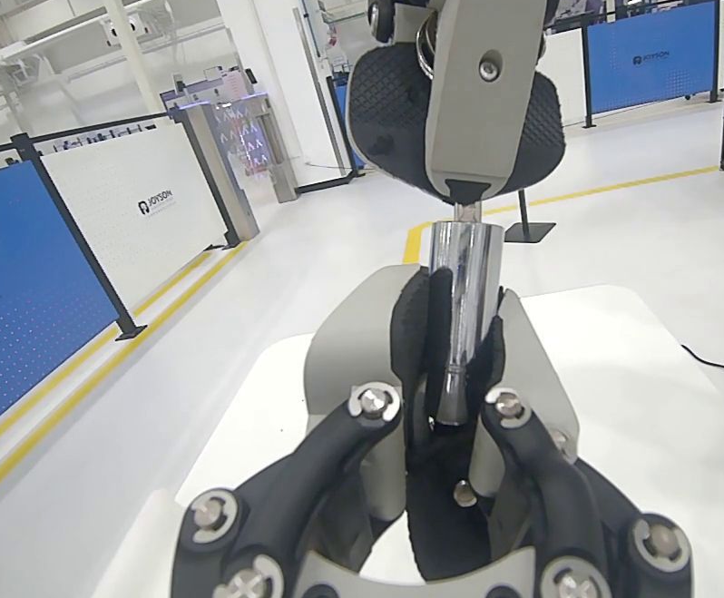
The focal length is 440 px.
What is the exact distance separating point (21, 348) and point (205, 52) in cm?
434.1

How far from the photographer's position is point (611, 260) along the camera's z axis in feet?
6.461

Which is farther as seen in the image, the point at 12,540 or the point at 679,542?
the point at 12,540

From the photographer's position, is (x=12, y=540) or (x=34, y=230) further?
(x=34, y=230)

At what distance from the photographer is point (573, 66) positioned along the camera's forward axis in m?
4.365

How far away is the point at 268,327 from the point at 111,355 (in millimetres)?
957

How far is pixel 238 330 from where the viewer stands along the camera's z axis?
2416mm

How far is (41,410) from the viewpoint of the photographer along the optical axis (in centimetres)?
219.9

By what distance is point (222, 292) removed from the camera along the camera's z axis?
3063mm

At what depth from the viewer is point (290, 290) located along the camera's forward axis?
273.3cm

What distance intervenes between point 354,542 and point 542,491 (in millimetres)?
38

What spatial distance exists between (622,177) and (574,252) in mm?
1254

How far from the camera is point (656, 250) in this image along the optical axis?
6.327 feet

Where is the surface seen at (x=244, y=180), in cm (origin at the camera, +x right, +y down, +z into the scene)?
(-132.7, -135.0, 511.7)

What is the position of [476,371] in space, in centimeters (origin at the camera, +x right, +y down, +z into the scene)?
(2.8, 1.8, 10.4)

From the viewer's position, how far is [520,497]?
75mm

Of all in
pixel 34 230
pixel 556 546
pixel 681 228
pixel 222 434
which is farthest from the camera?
pixel 34 230

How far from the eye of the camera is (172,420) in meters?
1.820

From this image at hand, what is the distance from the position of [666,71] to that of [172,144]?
489.4 centimetres

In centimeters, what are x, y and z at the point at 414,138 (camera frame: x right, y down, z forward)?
(1.3, -4.1, 11.1)

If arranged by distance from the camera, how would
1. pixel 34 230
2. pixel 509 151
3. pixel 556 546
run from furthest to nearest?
pixel 34 230, pixel 509 151, pixel 556 546

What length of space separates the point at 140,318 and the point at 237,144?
2.432 m

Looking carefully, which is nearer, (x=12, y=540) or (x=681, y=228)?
(x=12, y=540)
